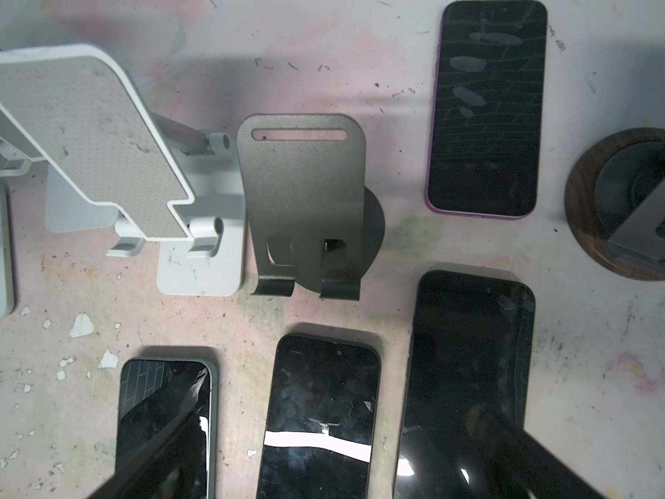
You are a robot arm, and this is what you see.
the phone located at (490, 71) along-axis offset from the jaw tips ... 16.9 centimetres
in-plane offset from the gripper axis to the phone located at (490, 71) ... 11.2 centimetres right, then 11.0 centimetres up
